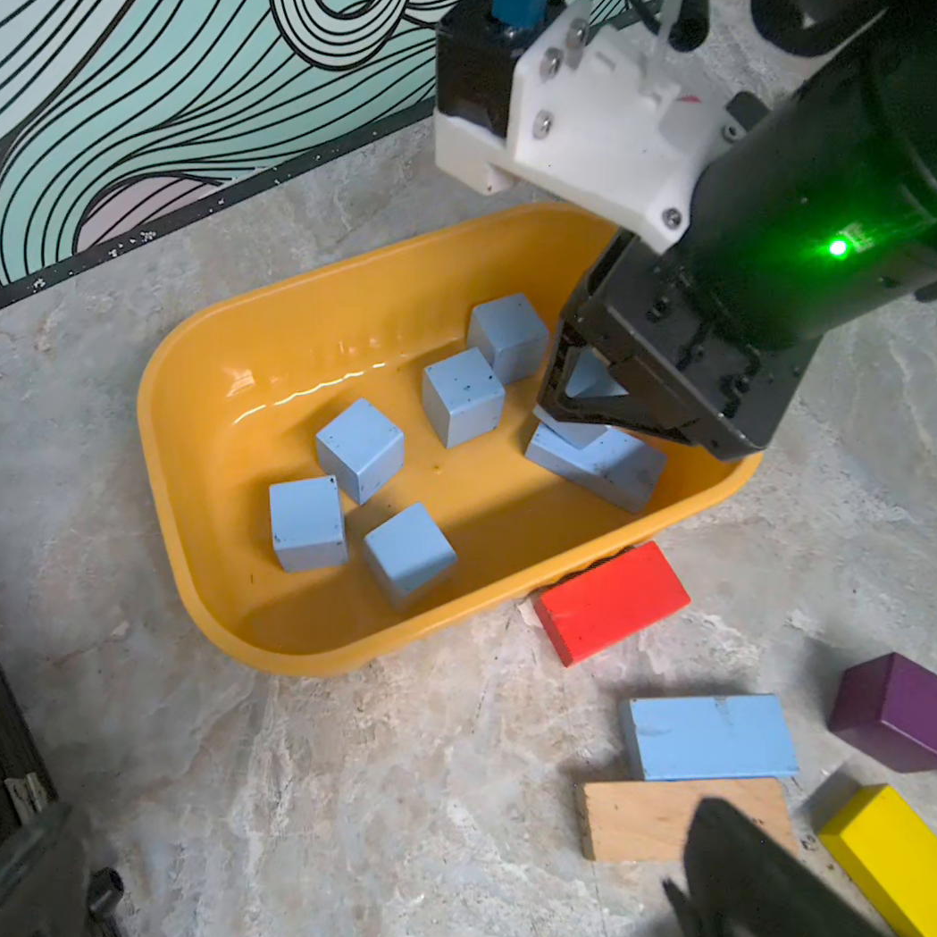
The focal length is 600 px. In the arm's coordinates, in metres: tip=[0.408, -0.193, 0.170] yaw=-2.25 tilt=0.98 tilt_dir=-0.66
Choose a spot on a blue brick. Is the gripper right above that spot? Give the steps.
Blue brick: pixel (595, 468)
Spot straight below the gripper: (397, 829)
Offset right in the picture ≈ 0.096 m
Offset up in the picture ≈ 0.142 m
Picture right, in the arm's axes = (cos(yaw), sin(yaw)) = (cos(-2.25), sin(-2.25)) = (-0.628, -0.778)
Picture up, in the arm's axes = (-sin(yaw), cos(yaw)) = (0.778, -0.628)
Move = offset right × picture right + offset up × picture up = 0.096 × (-0.628, -0.778) + 0.142 × (0.778, -0.628) = (0.050, -0.164) m
Target = tip + move = (0.408, -0.193) + (0.050, -0.164) = (0.458, -0.357) m
Length of the move = √(0.050² + (-0.164)²) = 0.171 m
Lined up (within 0.02 m)? 0.171 ≥ 0.02, so no
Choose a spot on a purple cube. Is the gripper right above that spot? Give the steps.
Purple cube: pixel (897, 709)
Spot straight below the gripper: (397, 829)
Offset right in the picture ≈ 0.190 m
Offset up in the picture ≈ 0.037 m
Picture right, in the arm's axes = (cos(yaw), sin(yaw)) = (cos(-2.25), sin(-2.25)) = (-0.628, -0.778)
Picture up, in the arm's axes = (-sin(yaw), cos(yaw)) = (0.778, -0.628)
Move = offset right × picture right + offset up × picture up = 0.190 × (-0.628, -0.778) + 0.037 × (0.778, -0.628) = (-0.091, -0.171) m
Target = tip + move = (0.408, -0.193) + (-0.091, -0.171) = (0.317, -0.364) m
Length of the move = √((-0.091)² + (-0.171)²) = 0.194 m
Lined up (within 0.02 m)? 0.194 ≥ 0.02, so no
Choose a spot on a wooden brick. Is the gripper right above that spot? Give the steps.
Wooden brick: pixel (653, 822)
Spot straight below the gripper: (397, 829)
Offset right in the picture ≈ 0.096 m
Offset up in the picture ≈ 0.002 m
Picture right, in the arm's axes = (cos(yaw), sin(yaw)) = (cos(-2.25), sin(-2.25)) = (-0.628, -0.778)
Picture up, in the arm's axes = (-sin(yaw), cos(yaw)) = (0.778, -0.628)
Move = offset right × picture right + offset up × picture up = 0.096 × (-0.628, -0.778) + 0.002 × (0.778, -0.628) = (-0.059, -0.076) m
Target = tip + move = (0.408, -0.193) + (-0.059, -0.076) = (0.349, -0.269) m
Length of the move = √((-0.059)² + (-0.076)²) = 0.096 m
Lined up (within 0.02 m)? 0.096 ≥ 0.02, so no
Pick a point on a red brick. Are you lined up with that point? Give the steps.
Red brick: pixel (610, 599)
Spot straight below the gripper: (397, 829)
Offset right in the picture ≈ 0.094 m
Offset up in the picture ≈ 0.082 m
Picture right, in the arm's axes = (cos(yaw), sin(yaw)) = (cos(-2.25), sin(-2.25)) = (-0.628, -0.778)
Picture up, in the arm's axes = (-sin(yaw), cos(yaw)) = (0.778, -0.628)
Move = offset right × picture right + offset up × picture up = 0.094 × (-0.628, -0.778) + 0.082 × (0.778, -0.628) = (0.005, -0.125) m
Target = tip + move = (0.408, -0.193) + (0.005, -0.125) = (0.413, -0.318) m
Length of the move = √(0.005² + (-0.125)²) = 0.125 m
Lined up (within 0.02 m)? 0.125 ≥ 0.02, so no
